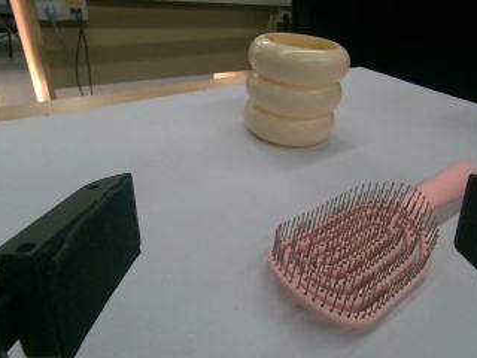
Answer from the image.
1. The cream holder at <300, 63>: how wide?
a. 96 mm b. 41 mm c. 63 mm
a
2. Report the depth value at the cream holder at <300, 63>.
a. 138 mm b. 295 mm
b
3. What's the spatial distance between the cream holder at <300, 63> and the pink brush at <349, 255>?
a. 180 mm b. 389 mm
a
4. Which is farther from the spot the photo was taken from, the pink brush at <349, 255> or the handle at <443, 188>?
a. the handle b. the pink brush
a
